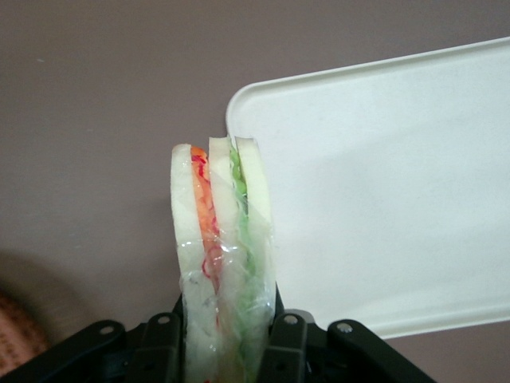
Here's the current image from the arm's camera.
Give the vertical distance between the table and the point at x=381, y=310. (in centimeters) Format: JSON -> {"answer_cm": 0.0}
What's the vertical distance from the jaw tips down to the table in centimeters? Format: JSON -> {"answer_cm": 14.9}
